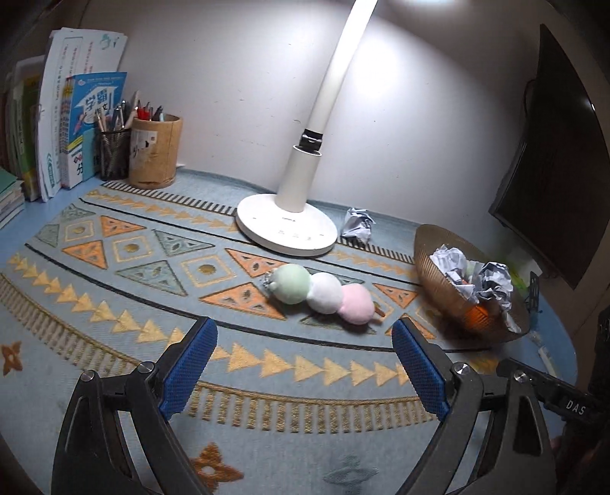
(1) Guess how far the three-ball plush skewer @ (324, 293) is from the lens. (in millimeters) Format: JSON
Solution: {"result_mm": 229}
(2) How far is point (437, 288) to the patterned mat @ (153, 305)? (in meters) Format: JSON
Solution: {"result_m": 0.315}
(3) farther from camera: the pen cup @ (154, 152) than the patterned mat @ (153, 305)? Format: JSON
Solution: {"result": true}
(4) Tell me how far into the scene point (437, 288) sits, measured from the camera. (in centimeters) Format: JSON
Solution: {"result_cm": 25.8}
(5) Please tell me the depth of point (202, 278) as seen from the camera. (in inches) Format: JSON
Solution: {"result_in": 8.9}
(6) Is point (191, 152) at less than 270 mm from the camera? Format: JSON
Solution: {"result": false}
